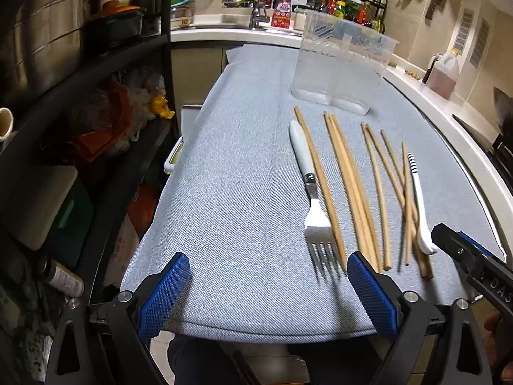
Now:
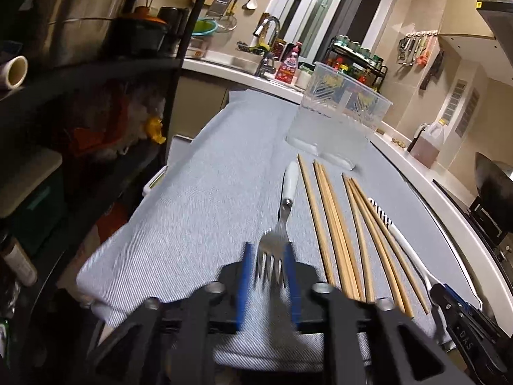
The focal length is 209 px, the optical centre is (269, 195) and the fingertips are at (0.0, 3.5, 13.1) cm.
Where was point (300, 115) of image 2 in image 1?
[303, 61]
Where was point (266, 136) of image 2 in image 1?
[270, 95]
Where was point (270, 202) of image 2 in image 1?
[282, 172]
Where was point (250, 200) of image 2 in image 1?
[261, 174]
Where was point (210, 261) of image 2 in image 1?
[231, 252]
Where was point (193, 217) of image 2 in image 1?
[208, 209]
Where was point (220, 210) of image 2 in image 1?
[232, 195]
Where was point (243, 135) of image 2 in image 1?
[244, 100]
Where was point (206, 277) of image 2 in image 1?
[230, 269]
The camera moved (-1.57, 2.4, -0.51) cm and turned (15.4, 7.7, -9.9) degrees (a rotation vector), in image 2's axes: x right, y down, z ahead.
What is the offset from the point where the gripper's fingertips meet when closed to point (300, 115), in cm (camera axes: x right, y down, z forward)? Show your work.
Match in image 1: (303, 61)
Lens distortion: too large to triangulate
Depth ≈ 33.1 cm
Right of the camera ≈ 5.3 cm
Down from the camera ≈ -13.5 cm
From the fingertips = (right, down, depth) − fingertips = (5.3, -13.5, 33.1) − (0.0, 3.5, 13.1) = (5.3, -17.0, 20.0) cm
Would the fingertips close on that exact spot? no
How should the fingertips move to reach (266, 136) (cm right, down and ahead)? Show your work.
Match in image 1: (270, 95)
Lens distortion: too large to triangulate
Depth ≈ 34.1 cm
Right of the camera ≈ -0.4 cm
Down from the camera ≈ -9.9 cm
From the fingertips = (right, down, depth) − fingertips = (-0.4, -9.9, 34.1) − (0.0, 3.5, 13.1) = (-0.4, -13.4, 21.0) cm
Would the fingertips close on that exact spot? no
